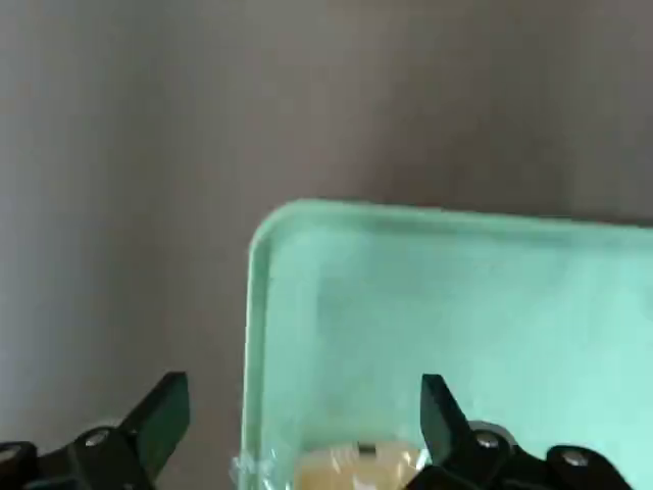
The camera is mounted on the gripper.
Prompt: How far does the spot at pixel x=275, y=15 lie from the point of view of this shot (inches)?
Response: The depth is 8.3 in.

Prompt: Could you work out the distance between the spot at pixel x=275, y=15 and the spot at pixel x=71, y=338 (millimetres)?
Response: roughly 230 mm

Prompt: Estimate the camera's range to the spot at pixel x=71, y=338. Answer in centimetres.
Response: Maybe 24.9 cm.

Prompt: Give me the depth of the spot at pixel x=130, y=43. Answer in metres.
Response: 0.220 m, roughly.

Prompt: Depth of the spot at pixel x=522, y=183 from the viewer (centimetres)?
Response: The spot at pixel x=522, y=183 sits about 21.2 cm away.

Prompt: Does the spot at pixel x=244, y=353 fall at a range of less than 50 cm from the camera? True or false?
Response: true

